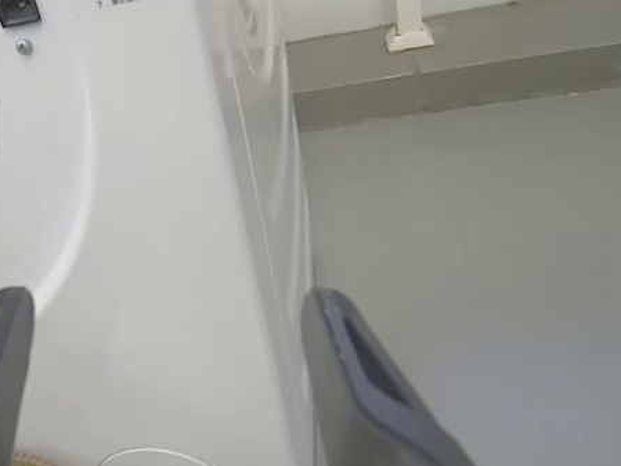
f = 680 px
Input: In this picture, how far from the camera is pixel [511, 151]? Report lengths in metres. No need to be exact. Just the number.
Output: 1.00
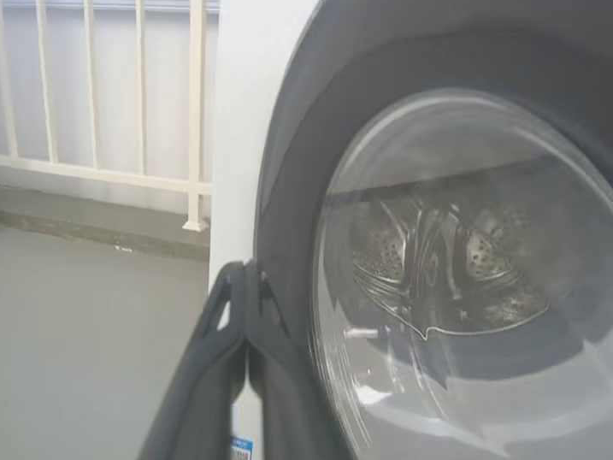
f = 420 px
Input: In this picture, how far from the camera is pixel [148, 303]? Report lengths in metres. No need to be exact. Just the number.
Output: 1.06
